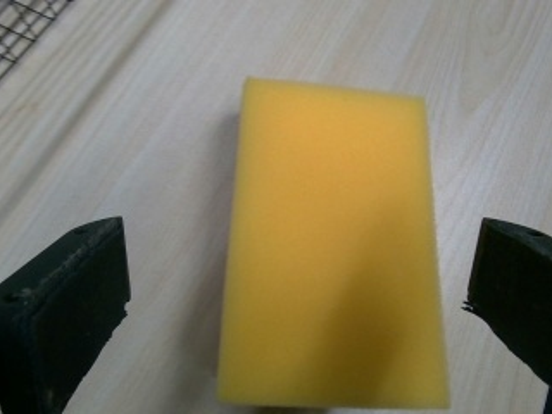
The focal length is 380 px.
[request] farther from camera: the point at [200, 109] than the sponge at pixel [335, 242]?
[reply] yes
[request] How far is it from the sponge at pixel [335, 242] over to the point at [421, 333]? Tell me briefly.
[reply] Around 3.9 centimetres, point to point.
[request] From where the camera stands, is the point at [88, 216] or the point at [402, 335] closer? Tell me briefly.
[reply] Looks like the point at [402, 335].
[request] Please report the distance between the lens and the point at [319, 375]. Answer in a sentence.
[reply] It's 11.0 centimetres away.
[request] depth from camera for the point at [76, 252]
Answer in a sentence.
[reply] The point at [76, 252] sits about 7.1 centimetres away.
[request] How far off is the point at [421, 333] from whoever took this picture? Answer in a sentence.
[reply] The camera is 11.7 centimetres from the point at [421, 333].
[request] Not the pixel distance, the real one: how far is the point at [76, 252] from the point at [402, 335]? Tell me briefly.
[reply] Estimated: 9.5 centimetres.
